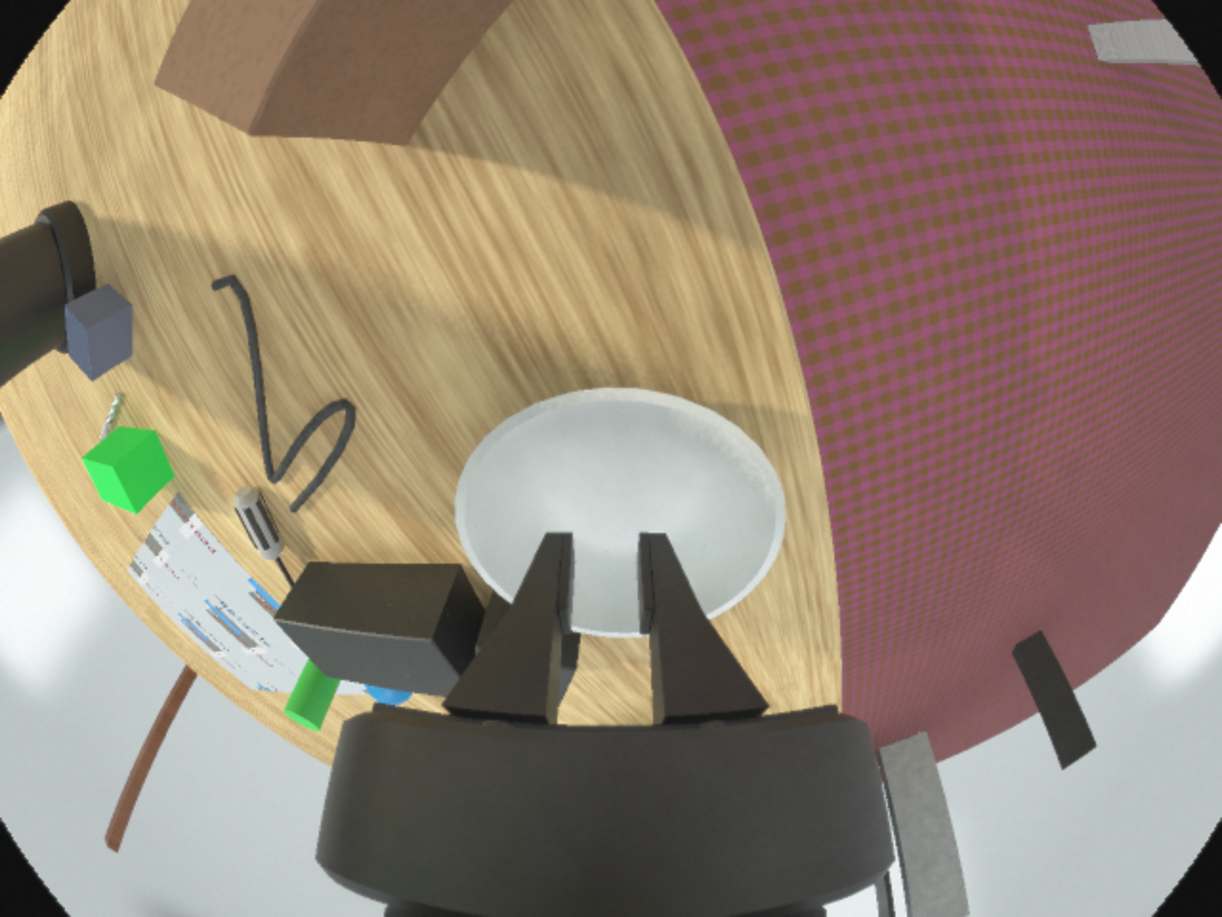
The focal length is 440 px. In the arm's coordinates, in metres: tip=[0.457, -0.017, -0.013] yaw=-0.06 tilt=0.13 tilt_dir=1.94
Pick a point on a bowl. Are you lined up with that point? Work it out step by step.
Bowl: at (619, 495)
Spot straight below the gripper: (612, 467)
Gap right in the image ≈ 0.003 m
Gap up in the image ≈ -0.012 m
Image right, in the arm's axes = (cos(yaw), sin(yaw)) = (cos(-0.06), sin(-0.06)) = (0.998, -0.060)
Image up, in the arm's axes = (-sin(yaw), cos(yaw)) = (0.060, 0.998)
Move = gap right * image right + gap up * image up = 0.003 * (0.998, -0.060) + (-0.012) * (0.060, 0.998) = (0.002, -0.012) m
Goal = tip + move = (0.457, -0.017) + (0.002, -0.012) = (0.459, -0.029) m
Length of the move = sqrt(0.002^2 + (-0.012)^2) = 0.012 m
Lined up (within 0.02 m)? 0.012 < 0.02, so yes
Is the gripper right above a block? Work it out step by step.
Block: at (128, 467)
Spot straight below the gripper: (612, 467)
Gap right in the image ≈ -0.256 m
Gap up in the image ≈ 0.003 m
Image right, in the arm's axes = (cos(yaw), sin(yaw)) = (cos(-0.06), sin(-0.06)) = (0.998, -0.060)
Image up, in the arm's axes = (-sin(yaw), cos(yaw)) = (0.060, 0.998)
Move = gap right * image right + gap up * image up = -0.256 * (0.998, -0.060) + 0.003 * (0.060, 0.998) = (-0.255, 0.018) m
Goal = tip + move = (0.457, -0.017) + (-0.255, 0.018) = (0.202, 0.001) m
Length of the move = sqrt((-0.255)^2 + 0.018^2) = 0.256 m
Lined up (within 0.02 m)? 0.256 >= 0.02, so no
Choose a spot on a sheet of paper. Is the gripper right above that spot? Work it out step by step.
Sheet of paper: at (218, 602)
Spot straight below the gripper: (612, 467)
Gap right in the image ≈ -0.316 m
Gap up in the image ≈ -0.150 m
Image right, in the arm's axes = (cos(yaw), sin(yaw)) = (cos(-0.06), sin(-0.06)) = (0.998, -0.060)
Image up, in the arm's axes = (-sin(yaw), cos(yaw)) = (0.060, 0.998)
Move = gap right * image right + gap up * image up = -0.316 * (0.998, -0.060) + (-0.150) * (0.060, 0.998) = (-0.324, -0.131) m
Goal = tip + move = (0.457, -0.017) + (-0.324, -0.131) = (0.133, -0.148) m
Length of the move = sqrt((-0.324)^2 + (-0.131)^2) = 0.349 m
Lined up (within 0.02 m)? 0.349 >= 0.02, so no
